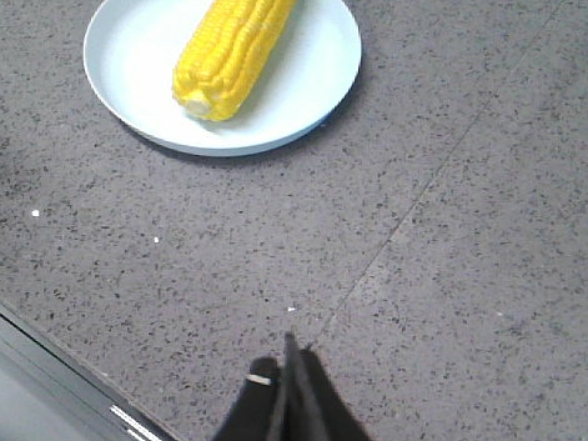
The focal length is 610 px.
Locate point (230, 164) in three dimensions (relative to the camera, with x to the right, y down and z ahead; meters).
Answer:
(-0.040, -0.035, 0.382)

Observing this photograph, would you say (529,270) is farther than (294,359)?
Yes

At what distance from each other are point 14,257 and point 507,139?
12.15 inches

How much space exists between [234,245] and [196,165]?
0.063m

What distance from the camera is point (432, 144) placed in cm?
39.7

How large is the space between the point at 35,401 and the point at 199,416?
0.985 meters

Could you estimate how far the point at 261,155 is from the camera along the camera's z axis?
387 millimetres

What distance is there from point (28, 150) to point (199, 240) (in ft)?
0.417

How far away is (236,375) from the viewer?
12.28 inches

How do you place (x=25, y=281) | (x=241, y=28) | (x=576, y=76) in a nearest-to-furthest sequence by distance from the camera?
(x=25, y=281)
(x=241, y=28)
(x=576, y=76)

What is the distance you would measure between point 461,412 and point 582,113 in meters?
0.227

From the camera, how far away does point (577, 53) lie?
44.7 cm

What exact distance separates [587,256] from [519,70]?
14.7 cm

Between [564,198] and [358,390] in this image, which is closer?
[358,390]

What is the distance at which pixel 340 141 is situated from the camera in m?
0.395

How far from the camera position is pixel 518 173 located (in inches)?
15.27

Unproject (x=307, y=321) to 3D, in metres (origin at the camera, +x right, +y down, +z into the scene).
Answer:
(0.007, 0.054, 0.329)

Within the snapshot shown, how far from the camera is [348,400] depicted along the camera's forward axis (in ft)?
1.009

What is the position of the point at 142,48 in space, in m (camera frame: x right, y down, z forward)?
(-0.105, -0.119, 0.427)

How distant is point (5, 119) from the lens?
1.292 feet

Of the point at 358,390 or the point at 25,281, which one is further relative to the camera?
the point at 25,281

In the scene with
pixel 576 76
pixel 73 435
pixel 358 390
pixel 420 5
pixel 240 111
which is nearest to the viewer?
pixel 358 390

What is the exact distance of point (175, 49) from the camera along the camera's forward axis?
1.405 ft
